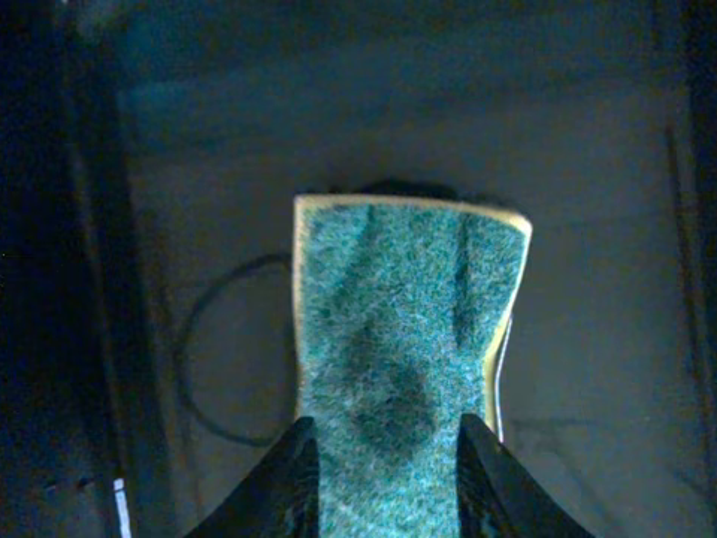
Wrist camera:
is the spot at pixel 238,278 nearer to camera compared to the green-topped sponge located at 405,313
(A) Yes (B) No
B
